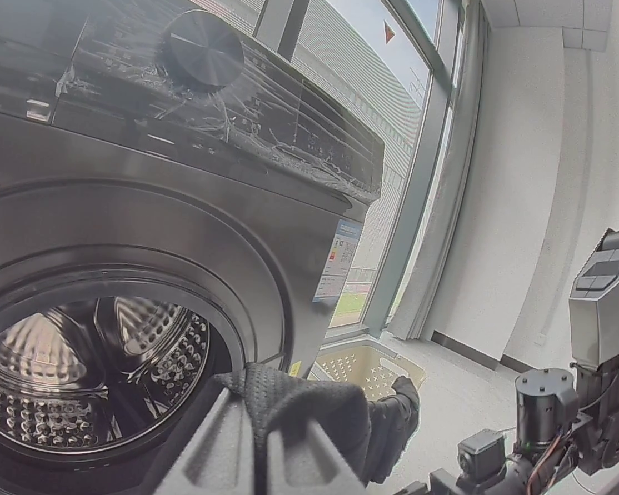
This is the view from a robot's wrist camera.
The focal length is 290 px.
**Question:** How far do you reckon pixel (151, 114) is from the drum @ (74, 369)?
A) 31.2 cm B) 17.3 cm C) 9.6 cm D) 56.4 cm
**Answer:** D) 56.4 cm

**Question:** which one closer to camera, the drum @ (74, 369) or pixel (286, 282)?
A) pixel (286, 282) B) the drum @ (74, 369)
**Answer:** A) pixel (286, 282)

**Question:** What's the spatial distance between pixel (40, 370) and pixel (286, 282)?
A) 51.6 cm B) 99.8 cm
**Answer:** A) 51.6 cm

